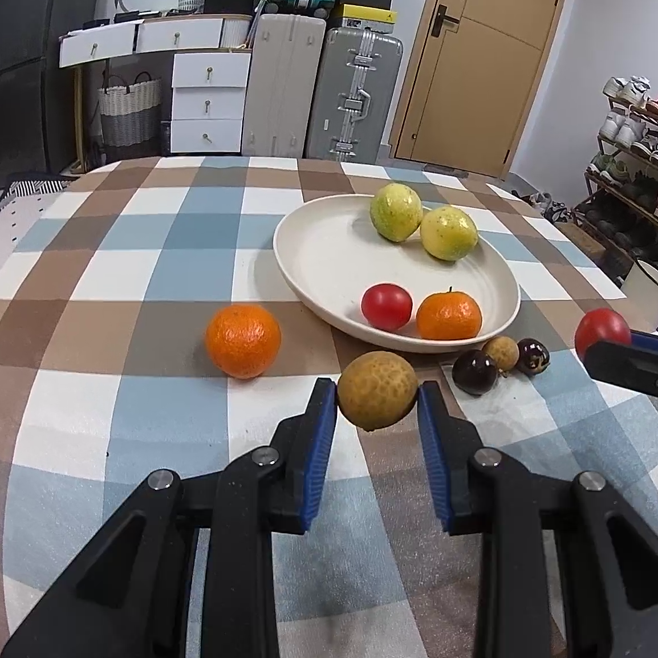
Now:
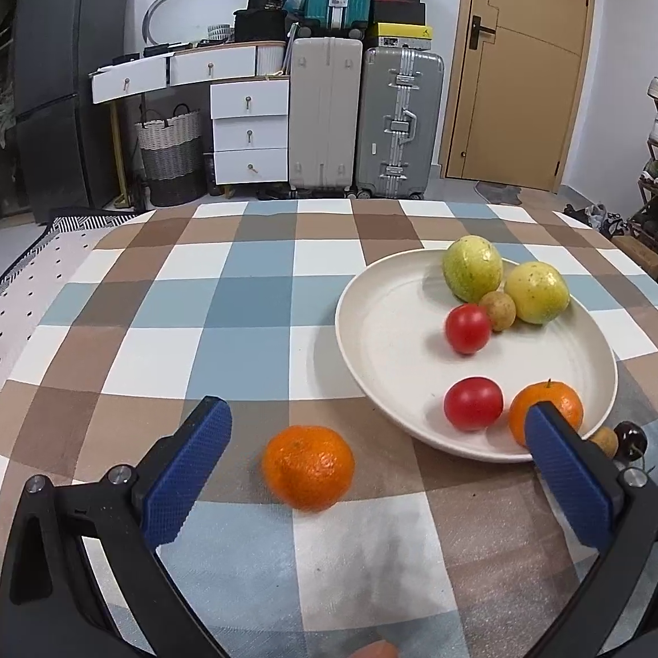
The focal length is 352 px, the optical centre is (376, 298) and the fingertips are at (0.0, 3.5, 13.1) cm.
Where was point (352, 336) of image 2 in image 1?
[287, 254]
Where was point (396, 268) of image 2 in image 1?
[330, 209]
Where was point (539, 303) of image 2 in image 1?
[448, 240]
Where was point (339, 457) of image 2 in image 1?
[269, 327]
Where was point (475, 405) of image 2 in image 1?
[388, 305]
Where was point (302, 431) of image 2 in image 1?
[239, 306]
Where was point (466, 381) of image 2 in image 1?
[381, 286]
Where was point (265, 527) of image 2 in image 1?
[203, 396]
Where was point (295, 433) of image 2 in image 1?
[233, 308]
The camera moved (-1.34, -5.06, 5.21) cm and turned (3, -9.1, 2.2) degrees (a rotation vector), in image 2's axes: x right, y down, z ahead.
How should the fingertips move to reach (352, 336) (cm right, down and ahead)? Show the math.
Same point in image 1: (287, 254)
Lens distortion: small
With the camera's turn undone = (287, 254) rotated by (-3, 9.1, -2.2) degrees = (344, 276)
Shift in y = 276 - 336 = -60 px
Pixels from centre = 276 - 298 = -22 px
Depth = (focal length * move down - pixels from centre * move ahead) / shift = (352 * (-5.06) - (-22) * 5.21) / (-60) = (-1781.12 - (-114.62)) / (-60) = -1666.5 / (-60) = 27.8 cm
Right of the camera = (x - centre x) * depth / focal length = (352 - 376) * 27.8 / 352 = -1.9 cm
Down from the camera = (y - centre y) * depth / focal length = (336 - 298) * 27.8 / 352 = 3.0 cm
From the fingertips = (right, down, depth) - fingertips = (-1.9, 3.0, 27.8) - (0.0, 3.5, 13.1) = (-1.9, -0.5, 14.7) cm
Between the fingers? no
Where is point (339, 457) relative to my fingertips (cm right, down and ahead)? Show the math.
Same point in image 1: (269, 327)
Lens distortion: too large to triangulate
Depth ~ 16.5 cm
Right of the camera ~ -1.9 cm
Down from the camera ~ 8.0 cm
From the fingertips = (right, down, depth) - fingertips = (-1.9, 8.0, 16.5) - (0.0, 3.5, 13.1) = (-1.9, 4.5, 3.4) cm
Between the fingers? no
